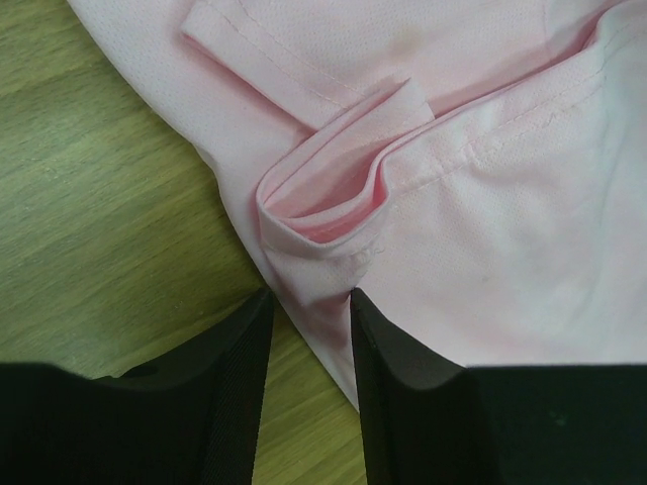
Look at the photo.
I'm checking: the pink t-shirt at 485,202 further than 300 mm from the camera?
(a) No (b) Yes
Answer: (a)
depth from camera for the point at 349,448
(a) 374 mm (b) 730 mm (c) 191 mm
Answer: (c)
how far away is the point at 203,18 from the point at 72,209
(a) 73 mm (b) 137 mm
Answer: (a)
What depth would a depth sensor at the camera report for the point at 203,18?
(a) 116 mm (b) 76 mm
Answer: (a)
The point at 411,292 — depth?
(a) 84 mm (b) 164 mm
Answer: (b)
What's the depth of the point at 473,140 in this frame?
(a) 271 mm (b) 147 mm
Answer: (b)
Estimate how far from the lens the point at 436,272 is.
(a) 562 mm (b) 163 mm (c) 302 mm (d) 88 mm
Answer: (b)
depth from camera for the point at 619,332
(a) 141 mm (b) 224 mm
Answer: (b)
